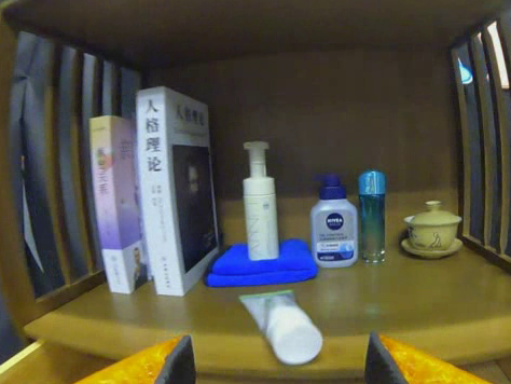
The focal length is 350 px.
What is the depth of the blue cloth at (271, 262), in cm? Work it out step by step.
True size ≈ 12.4 cm
Edges: (211, 268), (313, 259)
Size in pixels = √((313 − 211)² + (268 − 259)²) = 102 px
Distance = focal length × true size / size in pixels = 350 × 12.4 / 102 = 42.5 cm
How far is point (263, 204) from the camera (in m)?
0.462
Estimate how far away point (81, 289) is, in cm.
36.0
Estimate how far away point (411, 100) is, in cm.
52.9
